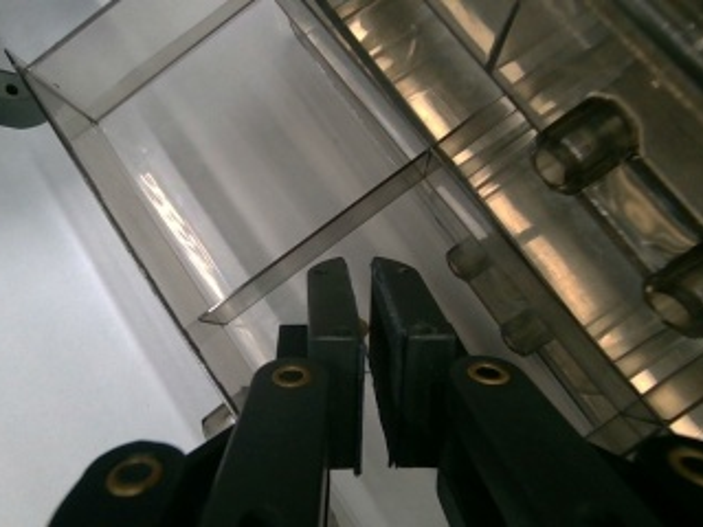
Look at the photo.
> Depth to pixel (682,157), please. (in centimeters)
6.4 centimeters
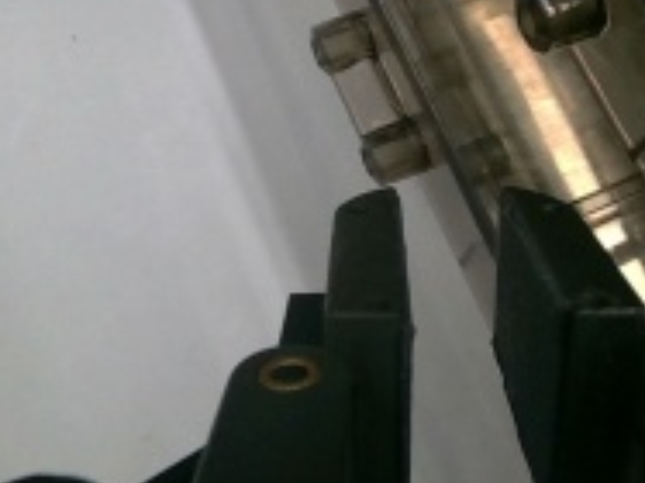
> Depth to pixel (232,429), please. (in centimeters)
6.3 centimeters
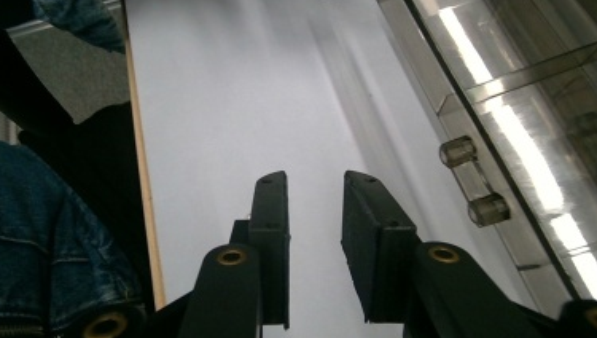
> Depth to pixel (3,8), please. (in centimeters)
23.7 centimeters
